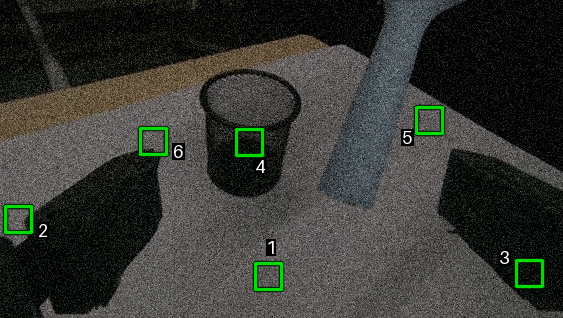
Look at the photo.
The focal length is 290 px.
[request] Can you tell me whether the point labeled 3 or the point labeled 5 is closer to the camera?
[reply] point labeled 3
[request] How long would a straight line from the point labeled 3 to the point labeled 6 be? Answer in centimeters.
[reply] 34.5
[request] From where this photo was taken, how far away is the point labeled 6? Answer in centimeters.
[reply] 33.7
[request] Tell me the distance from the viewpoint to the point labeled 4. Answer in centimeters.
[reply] 24.6
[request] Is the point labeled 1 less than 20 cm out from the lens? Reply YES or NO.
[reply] NO
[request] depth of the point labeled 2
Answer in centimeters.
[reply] 25.0
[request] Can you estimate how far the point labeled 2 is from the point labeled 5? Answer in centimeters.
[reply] 52.1
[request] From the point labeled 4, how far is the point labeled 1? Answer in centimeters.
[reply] 11.8
